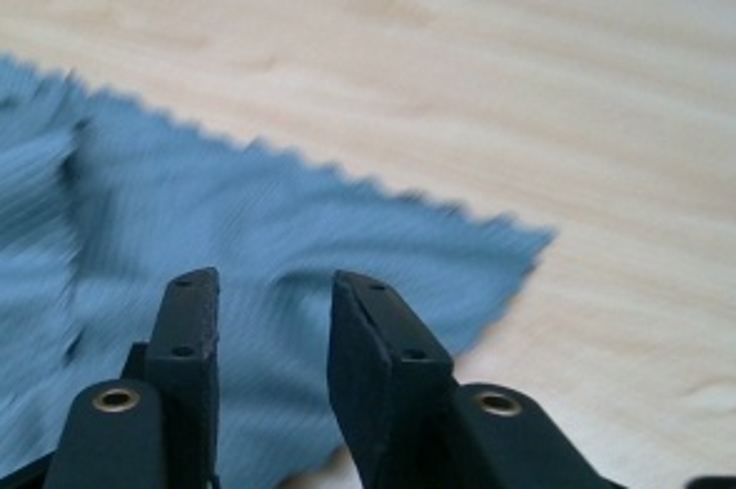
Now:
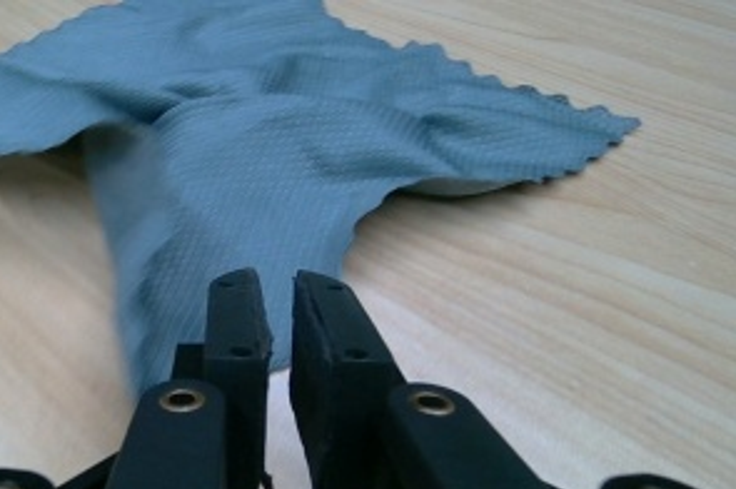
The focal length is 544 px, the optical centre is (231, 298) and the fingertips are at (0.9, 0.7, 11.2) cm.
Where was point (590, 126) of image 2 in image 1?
[494, 249]
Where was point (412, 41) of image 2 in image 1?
[258, 136]
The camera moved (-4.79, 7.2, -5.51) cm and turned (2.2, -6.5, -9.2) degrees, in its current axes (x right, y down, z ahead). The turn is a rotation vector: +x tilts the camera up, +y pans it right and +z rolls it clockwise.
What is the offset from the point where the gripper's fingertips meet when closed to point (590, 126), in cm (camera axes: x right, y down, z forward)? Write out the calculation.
In image 1: (494, 249)
Lens distortion: small
Corrected for the turn = (494, 249) rotated by (-2.2, 6.5, 9.2) degrees = (577, 318)
Shift in y = 318 − 126 = 192 px
Pixels from centre = 318 − 298 = 20 px
Depth = (focal length × move down − pixels from centre × move ahead) / shift = (544 × 7.2 − 20 × (-5.51)) / 192 = (3916.8 − (-110.2)) / 192 = 4027 / 192 = 21.0 cm
Right of the camera ≈ 14.0 cm
Down from the camera ≈ -6.7 cm
Offset = (right, down, depth) − fingertips = (14.0, -6.7, 21.0) − (0.9, 0.7, 11.2) = (13.1, -7.4, 9.8) cm
If I closed now, would that point be between the fingertips? no
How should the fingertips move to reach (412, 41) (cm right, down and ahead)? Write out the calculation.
In image 1: (258, 136)
Lens distortion: small
Corrected for the turn = (258, 136) rotated by (-2.2, 6.5, 9.2) degrees = (344, 168)
Shift in y = 168 − 41 = 127 px
Pixels from centre = 168 − 298 = -130 px
Depth = (focal length × move down − pixels from centre × move ahead) / shift = (544 × 7.2 − (-130) × (-5.51)) / 127 = (3916.8 − 716.3) / 127 = 3200.5 / 127 = 25.2 cm
Right of the camera = (x − centre x) × depth / focal length = (412 − 231) × 25.2 / 544 = 8.4 cm
Down from the camera = (y − centre y) × depth / focal length = (41 − 298) × 25.2 / 544 = -11.9 cm
Offset = (right, down, depth) − fingertips = (8.4, -11.9, 25.2) − (0.9, 0.7, 11.2) = (7.5, -12.6, 14.0) cm
If I closed now, would that point be between the fingertips? no
